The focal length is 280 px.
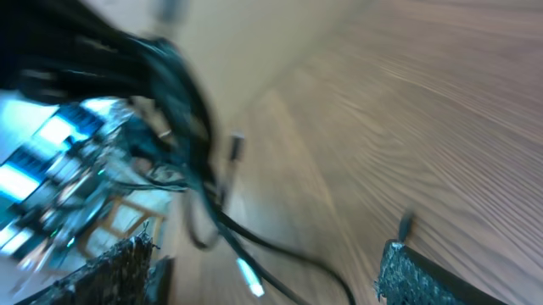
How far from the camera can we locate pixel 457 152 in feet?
1.066

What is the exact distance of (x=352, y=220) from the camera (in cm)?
36.1

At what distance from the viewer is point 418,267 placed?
0.075 metres

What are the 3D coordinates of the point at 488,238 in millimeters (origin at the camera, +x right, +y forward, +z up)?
(204, 254, -82)

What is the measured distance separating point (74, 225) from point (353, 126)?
5.993 feet

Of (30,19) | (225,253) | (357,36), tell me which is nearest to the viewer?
(30,19)

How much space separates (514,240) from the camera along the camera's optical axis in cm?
24.1

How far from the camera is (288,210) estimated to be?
0.452 metres

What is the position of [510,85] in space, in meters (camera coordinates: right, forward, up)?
(0.295, 0.335, 0.080)

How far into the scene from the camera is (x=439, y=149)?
0.344 metres

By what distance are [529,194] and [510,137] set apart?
72 mm

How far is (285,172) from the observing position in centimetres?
52.1

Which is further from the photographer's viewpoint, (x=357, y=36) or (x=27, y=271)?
(x=357, y=36)

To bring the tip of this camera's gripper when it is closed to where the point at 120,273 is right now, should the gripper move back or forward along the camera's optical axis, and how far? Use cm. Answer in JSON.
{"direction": "back", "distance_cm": 1.7}

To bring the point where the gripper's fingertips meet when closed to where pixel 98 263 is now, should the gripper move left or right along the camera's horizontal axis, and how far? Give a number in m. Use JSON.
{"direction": "left", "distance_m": 0.045}

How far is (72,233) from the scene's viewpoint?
1.632 metres

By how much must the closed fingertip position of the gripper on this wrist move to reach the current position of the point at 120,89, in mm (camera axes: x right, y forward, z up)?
(-87, 66, 71)

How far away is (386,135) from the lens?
41.6 centimetres

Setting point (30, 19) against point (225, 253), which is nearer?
point (30, 19)

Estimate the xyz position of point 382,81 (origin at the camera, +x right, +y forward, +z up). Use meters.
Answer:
(0.207, 0.504, 0.127)

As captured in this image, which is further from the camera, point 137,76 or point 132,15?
point 132,15

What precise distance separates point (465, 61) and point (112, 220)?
1964 mm

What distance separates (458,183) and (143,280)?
0.327m

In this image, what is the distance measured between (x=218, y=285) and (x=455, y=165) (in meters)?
0.382

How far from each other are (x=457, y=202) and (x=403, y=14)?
1.596 feet

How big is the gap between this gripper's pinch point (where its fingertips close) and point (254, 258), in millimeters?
363

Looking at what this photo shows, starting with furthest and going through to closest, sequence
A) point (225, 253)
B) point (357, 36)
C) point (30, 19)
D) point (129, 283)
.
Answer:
1. point (357, 36)
2. point (225, 253)
3. point (30, 19)
4. point (129, 283)
